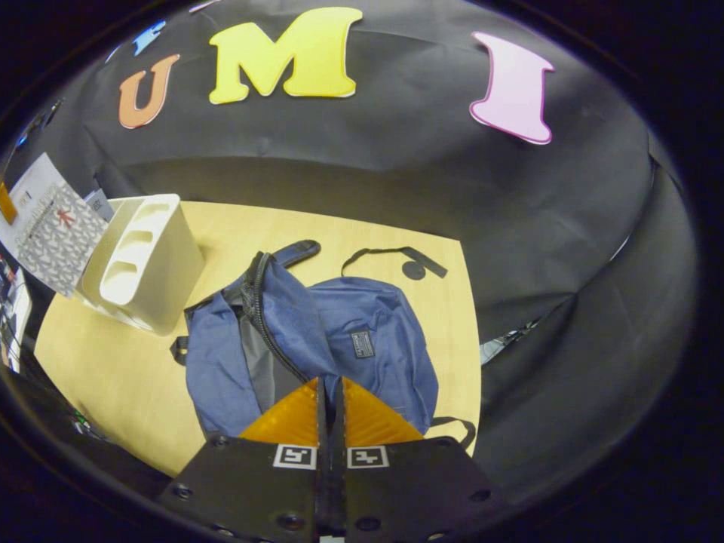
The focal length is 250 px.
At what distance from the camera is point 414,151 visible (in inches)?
17.69

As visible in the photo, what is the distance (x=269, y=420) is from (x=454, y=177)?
55.5 centimetres

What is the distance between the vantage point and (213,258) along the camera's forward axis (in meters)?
0.51

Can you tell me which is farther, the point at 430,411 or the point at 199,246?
the point at 199,246

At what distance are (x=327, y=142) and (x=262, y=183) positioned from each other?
0.23 metres

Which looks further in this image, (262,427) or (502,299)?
(502,299)

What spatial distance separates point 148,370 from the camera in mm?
298

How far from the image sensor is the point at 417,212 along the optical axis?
58.9 centimetres

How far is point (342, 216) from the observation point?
2.132 feet

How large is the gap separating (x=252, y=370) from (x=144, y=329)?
0.955 ft

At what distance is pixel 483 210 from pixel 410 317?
14.01 inches

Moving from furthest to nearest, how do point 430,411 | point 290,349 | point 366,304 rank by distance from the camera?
1. point 366,304
2. point 430,411
3. point 290,349

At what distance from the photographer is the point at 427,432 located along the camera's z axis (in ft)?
1.00

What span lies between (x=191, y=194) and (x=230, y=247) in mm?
342

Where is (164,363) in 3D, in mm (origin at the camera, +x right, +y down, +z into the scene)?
(-361, 185, 319)

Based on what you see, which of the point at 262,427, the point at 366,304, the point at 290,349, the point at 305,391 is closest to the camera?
the point at 262,427

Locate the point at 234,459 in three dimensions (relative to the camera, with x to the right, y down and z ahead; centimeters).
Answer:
(-3.9, 6.8, 4.9)

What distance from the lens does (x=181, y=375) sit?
0.31m

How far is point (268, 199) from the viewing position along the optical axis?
2.064ft

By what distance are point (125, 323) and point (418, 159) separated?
2.448 feet

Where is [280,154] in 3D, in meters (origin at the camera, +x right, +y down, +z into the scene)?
(-0.177, -0.313, 0.500)

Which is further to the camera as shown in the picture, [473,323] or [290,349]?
[473,323]

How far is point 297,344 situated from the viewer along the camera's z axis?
14.8cm
